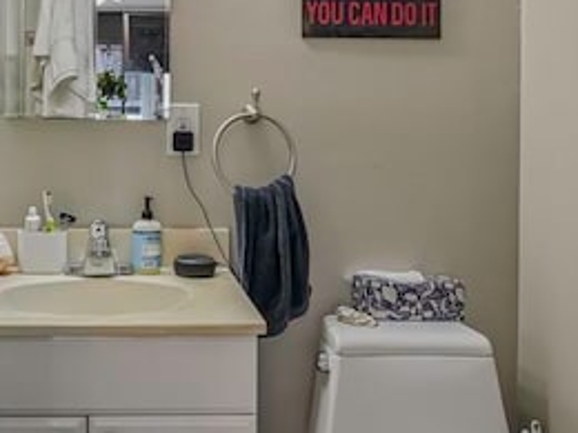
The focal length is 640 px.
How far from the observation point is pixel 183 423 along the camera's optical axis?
1.23 meters

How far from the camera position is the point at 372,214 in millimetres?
1707

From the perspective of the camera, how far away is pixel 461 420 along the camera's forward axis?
58.6 inches

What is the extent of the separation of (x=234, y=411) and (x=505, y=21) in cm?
118

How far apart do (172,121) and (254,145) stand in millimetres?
219

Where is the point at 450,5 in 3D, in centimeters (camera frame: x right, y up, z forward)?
(40, 54, 168)

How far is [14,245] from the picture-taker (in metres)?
1.51

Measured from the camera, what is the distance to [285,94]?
1.63 m

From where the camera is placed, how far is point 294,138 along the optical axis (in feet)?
5.39

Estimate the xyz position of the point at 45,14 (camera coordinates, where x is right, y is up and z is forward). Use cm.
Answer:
(-60, 50, 146)

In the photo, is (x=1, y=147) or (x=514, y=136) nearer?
(x=1, y=147)

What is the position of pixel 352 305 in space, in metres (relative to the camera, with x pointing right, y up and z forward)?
(0.14, -0.21, 1.68)

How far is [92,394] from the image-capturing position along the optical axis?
1.19 m

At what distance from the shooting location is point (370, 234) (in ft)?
5.62

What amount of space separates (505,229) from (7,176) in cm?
128

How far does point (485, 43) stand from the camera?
1713 millimetres

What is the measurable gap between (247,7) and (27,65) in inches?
22.7

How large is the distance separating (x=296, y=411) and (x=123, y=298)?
21.6 inches

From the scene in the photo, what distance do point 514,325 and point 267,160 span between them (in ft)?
2.49

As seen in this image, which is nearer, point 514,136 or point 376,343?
point 376,343
